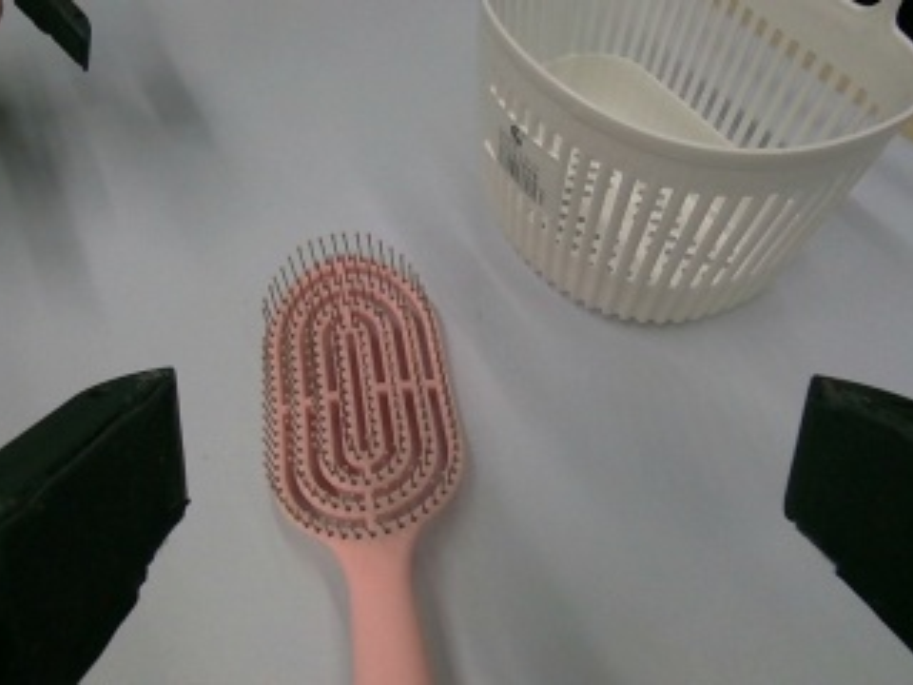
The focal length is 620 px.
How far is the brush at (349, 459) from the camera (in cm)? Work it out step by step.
Actual size ≈ 7.3 cm
Edges: (266, 462), (463, 457)
Size in pixels = sqrt((463 - 266)^2 + (462 - 457)^2) = 197 px
Depth = focal length * actual size / size in pixels = 620 * 7.3 / 197 = 23.0 cm
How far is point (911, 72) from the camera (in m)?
0.192
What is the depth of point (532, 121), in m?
0.212
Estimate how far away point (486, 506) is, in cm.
22.6
